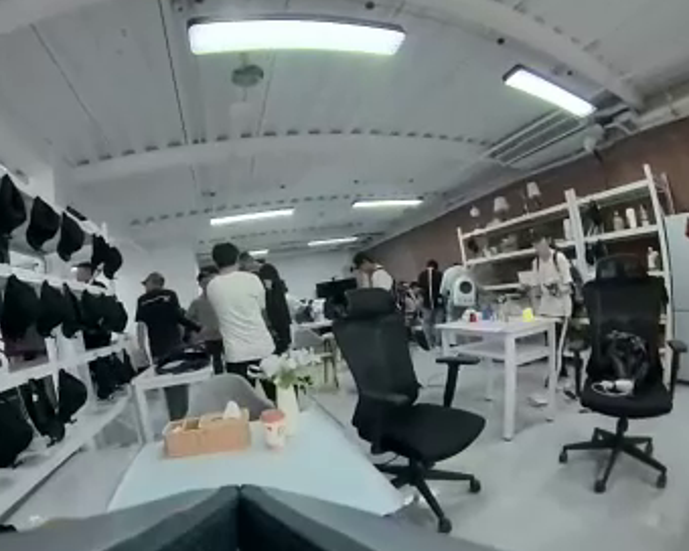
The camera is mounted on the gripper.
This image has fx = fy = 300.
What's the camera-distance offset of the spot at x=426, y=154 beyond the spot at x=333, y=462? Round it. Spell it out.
Three hundred thirty-three centimetres
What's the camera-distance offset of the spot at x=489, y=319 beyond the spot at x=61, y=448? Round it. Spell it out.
One hundred eighty-eight centimetres
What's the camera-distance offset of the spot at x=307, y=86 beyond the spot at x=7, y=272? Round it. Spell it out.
One hundred eighty-seven centimetres
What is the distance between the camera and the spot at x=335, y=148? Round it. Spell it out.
Three hundred fifty-three centimetres
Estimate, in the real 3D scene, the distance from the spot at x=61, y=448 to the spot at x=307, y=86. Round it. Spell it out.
Three hundred eleven centimetres
